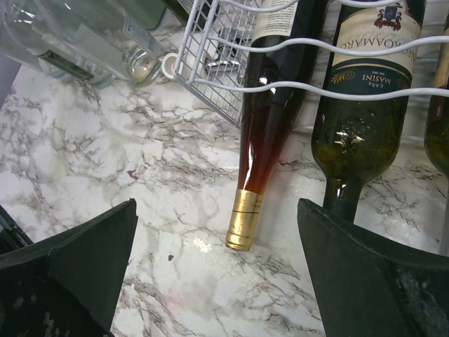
If this image were projected onto a thin translucent screen, which side of the dark green bottle at [437, 126] would the gold cap at [248, 201] seem to be on, left or right, to someone standing beside the projector? Format: JSON
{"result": "left"}
If the gold cap at [248, 201] started tipping sideways toward the dark green bottle at [437, 126], which side of the gold cap at [248, 201], left or right as the camera sees it, would need a brace? Format: JSON
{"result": "right"}
